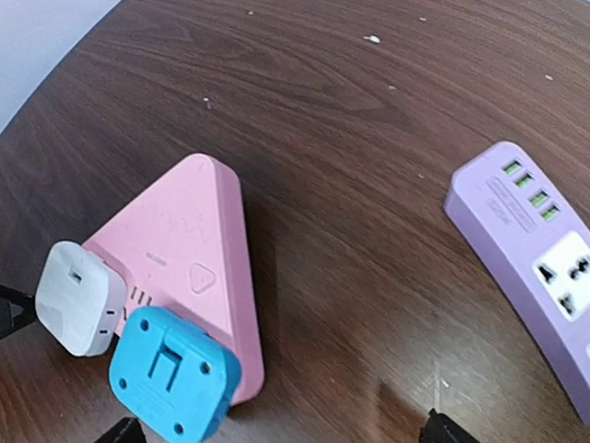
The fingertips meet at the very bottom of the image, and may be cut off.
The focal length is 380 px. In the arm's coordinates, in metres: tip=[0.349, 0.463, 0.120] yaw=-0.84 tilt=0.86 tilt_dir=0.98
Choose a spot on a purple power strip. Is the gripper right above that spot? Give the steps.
Purple power strip: at (553, 274)
Where the gripper would land: (339, 417)
Gap right in the picture: about 0.115 m
Gap up in the picture: about 0.054 m
Picture right, in the arm's axes = (cos(yaw), sin(yaw)) = (cos(-0.84), sin(-0.84)) = (0.667, -0.745)
Picture up, in the arm's axes = (-sin(yaw), cos(yaw)) = (0.745, 0.667)
Move = gap right * picture right + gap up * picture up = 0.115 * (0.667, -0.745) + 0.054 * (0.745, 0.667) = (0.117, -0.050) m
New position = tip + move = (0.349, 0.463) + (0.117, -0.050) = (0.466, 0.413) m
Distance to move = sqrt(0.117^2 + (-0.050)^2) = 0.127 m
Lined up (within 0.02 m)? 0.127 >= 0.02, so no
